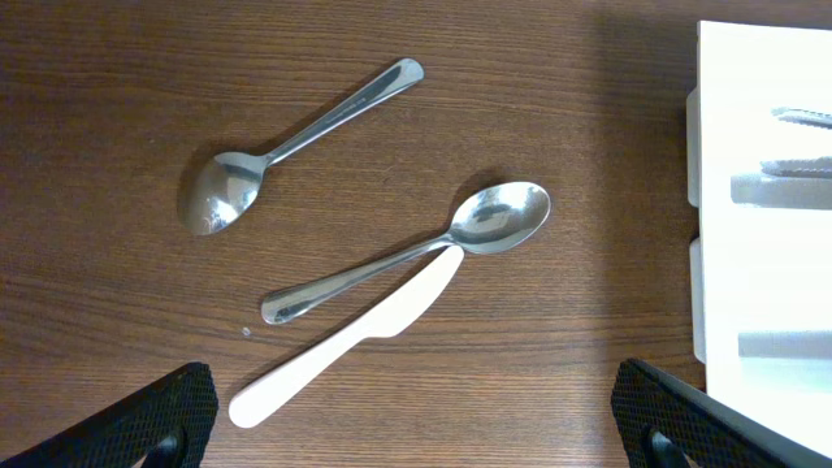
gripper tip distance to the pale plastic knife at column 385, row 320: 17.7 cm
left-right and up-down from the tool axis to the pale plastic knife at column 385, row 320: left: 2.0 cm / down: 9.5 cm
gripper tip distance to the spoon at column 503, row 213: 19.8 cm
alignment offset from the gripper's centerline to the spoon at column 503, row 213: right: 5.7 cm / down: 3.8 cm
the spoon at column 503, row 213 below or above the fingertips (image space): above
